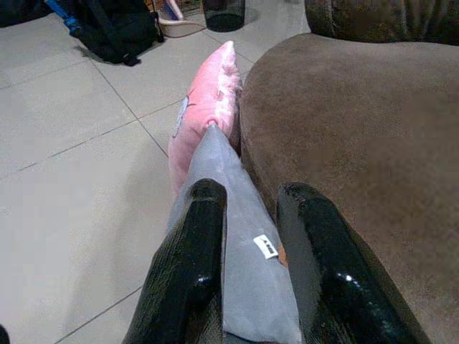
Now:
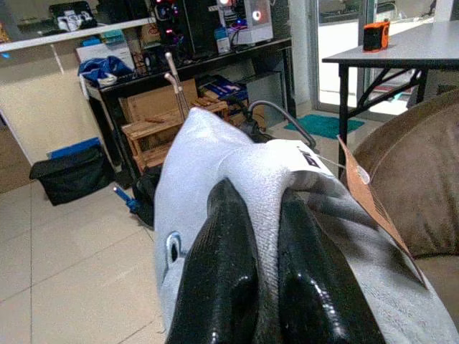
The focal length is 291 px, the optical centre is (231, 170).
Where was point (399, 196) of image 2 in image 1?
out of view
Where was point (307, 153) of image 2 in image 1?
moved
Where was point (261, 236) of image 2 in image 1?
moved
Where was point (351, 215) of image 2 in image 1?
moved
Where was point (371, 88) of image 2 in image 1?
out of view
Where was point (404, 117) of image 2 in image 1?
out of view
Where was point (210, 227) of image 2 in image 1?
on the gripper
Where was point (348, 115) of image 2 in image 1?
out of view
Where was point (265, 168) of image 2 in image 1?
moved
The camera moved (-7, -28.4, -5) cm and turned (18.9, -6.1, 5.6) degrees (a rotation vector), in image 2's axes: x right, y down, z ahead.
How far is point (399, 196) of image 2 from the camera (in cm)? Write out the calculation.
In image 1: out of view, so can't triangulate
Depth ≈ 58.8 cm
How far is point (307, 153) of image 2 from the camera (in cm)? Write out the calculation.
In image 1: it moved, so can't triangulate
Depth ≈ 10.2 cm
